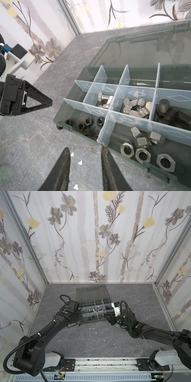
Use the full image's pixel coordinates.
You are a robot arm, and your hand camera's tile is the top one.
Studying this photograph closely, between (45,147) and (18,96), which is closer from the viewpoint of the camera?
(18,96)

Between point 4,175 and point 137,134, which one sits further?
point 4,175

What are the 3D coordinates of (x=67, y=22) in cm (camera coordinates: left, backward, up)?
(18.1, -67.2, 44.2)

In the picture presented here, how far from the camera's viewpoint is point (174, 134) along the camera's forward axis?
0.181 meters

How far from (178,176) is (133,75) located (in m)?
0.204

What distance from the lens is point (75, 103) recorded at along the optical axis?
28.1 centimetres

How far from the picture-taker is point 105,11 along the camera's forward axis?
1.736ft

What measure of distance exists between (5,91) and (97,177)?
9.09 inches

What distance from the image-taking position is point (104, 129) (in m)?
0.217

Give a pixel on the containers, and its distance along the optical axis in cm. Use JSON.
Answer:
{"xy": [125, 79], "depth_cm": 27.8}

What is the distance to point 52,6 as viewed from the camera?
22.84 inches

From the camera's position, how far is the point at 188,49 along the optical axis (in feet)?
0.986

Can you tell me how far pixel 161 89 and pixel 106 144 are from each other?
0.145 m

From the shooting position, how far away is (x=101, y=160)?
91 mm

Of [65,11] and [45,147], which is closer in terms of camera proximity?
[45,147]

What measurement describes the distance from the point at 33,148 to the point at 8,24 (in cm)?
53.8

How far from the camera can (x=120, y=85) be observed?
0.246 meters

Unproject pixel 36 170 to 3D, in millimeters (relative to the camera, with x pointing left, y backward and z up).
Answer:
(159, -281, -188)
